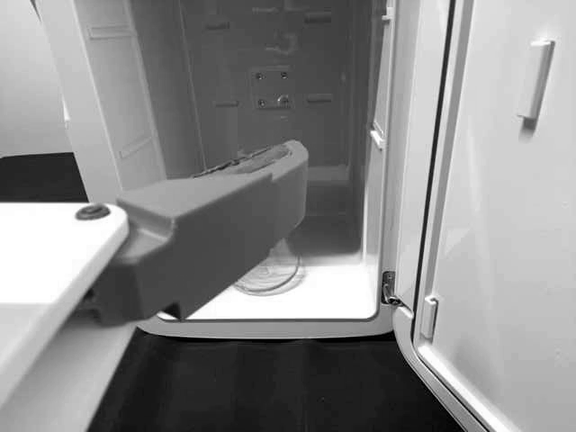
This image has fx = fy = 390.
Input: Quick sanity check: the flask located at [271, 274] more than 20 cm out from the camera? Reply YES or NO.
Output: YES.
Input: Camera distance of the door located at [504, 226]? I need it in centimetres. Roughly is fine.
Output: About 22 cm.
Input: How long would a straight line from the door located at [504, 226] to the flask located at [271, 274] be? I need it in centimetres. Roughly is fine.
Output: About 26 cm.
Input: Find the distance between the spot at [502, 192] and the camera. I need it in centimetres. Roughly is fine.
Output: About 22 cm.
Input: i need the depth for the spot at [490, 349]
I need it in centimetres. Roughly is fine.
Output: About 25 cm.
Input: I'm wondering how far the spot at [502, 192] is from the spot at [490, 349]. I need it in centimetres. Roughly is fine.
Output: About 10 cm.
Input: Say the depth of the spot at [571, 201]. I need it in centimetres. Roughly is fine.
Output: About 18 cm.
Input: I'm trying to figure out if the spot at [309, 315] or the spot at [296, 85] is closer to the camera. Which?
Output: The spot at [309, 315].
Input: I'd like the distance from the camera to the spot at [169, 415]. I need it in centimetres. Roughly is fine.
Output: About 32 cm.
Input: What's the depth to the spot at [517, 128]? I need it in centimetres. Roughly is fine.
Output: About 20 cm.
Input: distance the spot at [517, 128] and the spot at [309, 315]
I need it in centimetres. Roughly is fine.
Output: About 24 cm.
